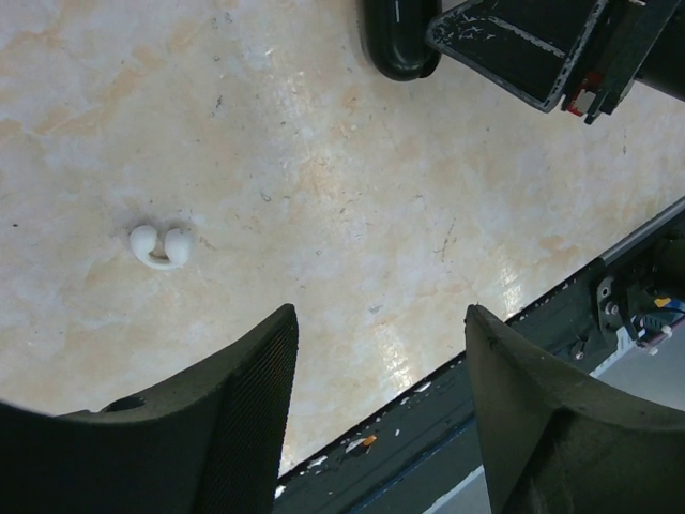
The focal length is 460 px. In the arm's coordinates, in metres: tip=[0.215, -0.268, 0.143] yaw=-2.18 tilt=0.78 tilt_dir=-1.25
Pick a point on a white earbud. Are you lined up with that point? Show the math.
White earbud: pixel (142, 238)
Spot straight below the gripper: (263, 237)
Offset right in the image ≈ -0.060 m
Offset up in the image ≈ 0.008 m
Image right, in the arm's axes = (cos(yaw), sin(yaw)) = (cos(-2.18), sin(-2.18)) = (-0.572, -0.820)
Image up, in the arm's axes = (-sin(yaw), cos(yaw)) = (0.820, -0.572)
Move = offset right × image right + offset up × image up = -0.060 × (-0.572, -0.820) + 0.008 × (0.820, -0.572) = (0.041, 0.045) m
Goal = tip + move = (0.215, -0.268) + (0.041, 0.045) = (0.256, -0.223) m
Length of the move = √(0.041² + 0.045²) = 0.061 m
Lined up (within 0.02 m)? 0.061 ≥ 0.02, so no
